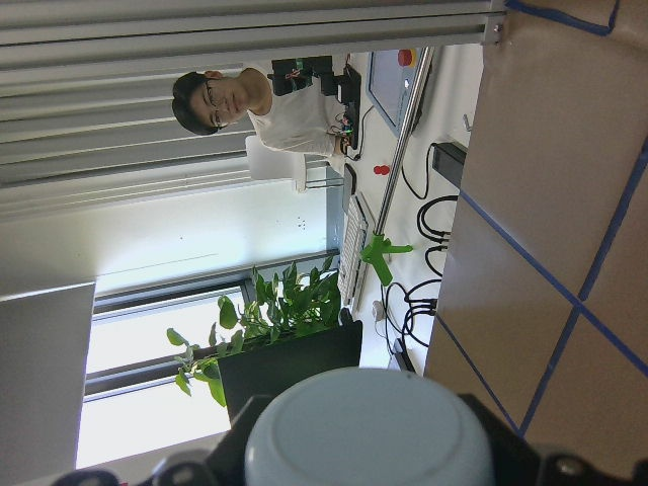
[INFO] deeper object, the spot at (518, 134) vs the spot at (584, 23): the spot at (518, 134)
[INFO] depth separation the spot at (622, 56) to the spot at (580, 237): 7.9 centimetres
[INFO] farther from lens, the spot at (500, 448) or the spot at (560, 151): the spot at (560, 151)
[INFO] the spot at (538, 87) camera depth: 48.4 centimetres
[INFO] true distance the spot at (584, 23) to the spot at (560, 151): 11.7 centimetres
